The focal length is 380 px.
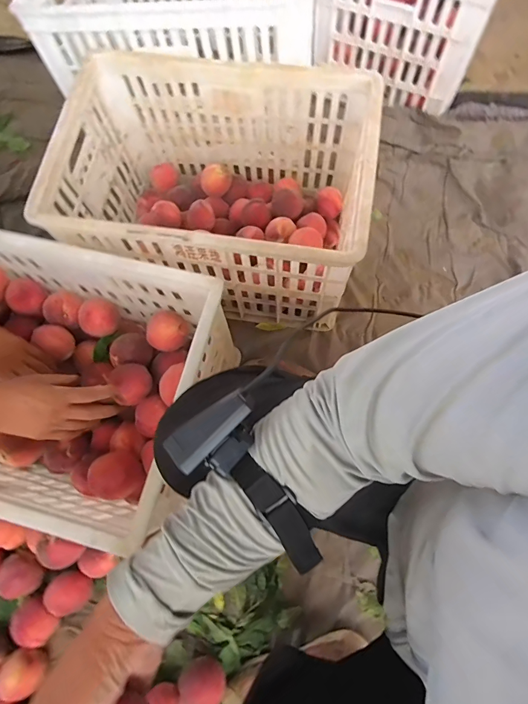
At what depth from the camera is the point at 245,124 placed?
0.741 m

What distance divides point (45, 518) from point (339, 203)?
0.721 m

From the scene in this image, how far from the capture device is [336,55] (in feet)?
2.794

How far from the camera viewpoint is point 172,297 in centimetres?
57.5

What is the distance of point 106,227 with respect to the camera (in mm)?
545

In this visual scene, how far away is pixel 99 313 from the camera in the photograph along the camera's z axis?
2.097 ft

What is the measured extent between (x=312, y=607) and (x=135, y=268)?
2.033 feet

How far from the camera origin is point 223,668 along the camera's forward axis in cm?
61.1

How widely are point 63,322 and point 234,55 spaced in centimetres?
54.6

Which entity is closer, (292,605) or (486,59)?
(292,605)

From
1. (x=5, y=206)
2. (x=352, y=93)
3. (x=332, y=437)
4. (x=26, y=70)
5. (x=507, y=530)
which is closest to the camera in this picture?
(x=507, y=530)

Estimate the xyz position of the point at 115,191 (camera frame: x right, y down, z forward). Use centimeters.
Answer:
(-30.2, -32.5, 76.0)

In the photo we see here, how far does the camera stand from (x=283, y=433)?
0.263 meters

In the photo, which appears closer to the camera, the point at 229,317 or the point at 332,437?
the point at 332,437

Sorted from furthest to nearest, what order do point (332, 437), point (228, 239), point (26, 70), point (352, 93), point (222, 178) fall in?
1. point (26, 70)
2. point (222, 178)
3. point (352, 93)
4. point (228, 239)
5. point (332, 437)

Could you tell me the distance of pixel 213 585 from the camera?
262 mm

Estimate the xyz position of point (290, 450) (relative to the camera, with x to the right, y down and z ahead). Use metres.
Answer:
(0.018, 0.067, 0.257)

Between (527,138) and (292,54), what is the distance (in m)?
0.586

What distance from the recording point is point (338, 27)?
794 millimetres

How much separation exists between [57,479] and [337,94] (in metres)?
0.820

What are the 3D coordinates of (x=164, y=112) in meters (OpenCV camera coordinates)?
(-0.194, -0.468, 0.733)

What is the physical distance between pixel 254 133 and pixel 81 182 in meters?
0.347

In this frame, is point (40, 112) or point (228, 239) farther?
point (40, 112)
